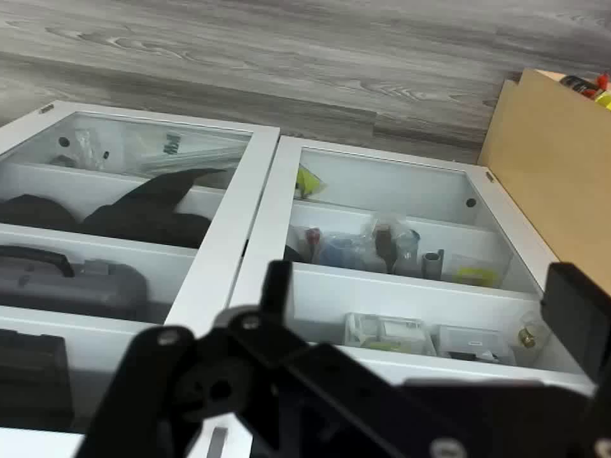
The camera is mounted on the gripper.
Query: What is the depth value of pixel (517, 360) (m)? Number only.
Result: 0.9
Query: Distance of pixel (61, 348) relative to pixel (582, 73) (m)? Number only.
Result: 1.5
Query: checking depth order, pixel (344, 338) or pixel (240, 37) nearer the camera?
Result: pixel (344, 338)
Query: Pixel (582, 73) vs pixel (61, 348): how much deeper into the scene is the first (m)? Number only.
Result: 0.7
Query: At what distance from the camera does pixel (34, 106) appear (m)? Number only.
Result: 1.5
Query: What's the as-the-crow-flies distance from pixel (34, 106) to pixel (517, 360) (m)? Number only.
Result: 1.5
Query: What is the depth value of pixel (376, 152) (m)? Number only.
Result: 1.4
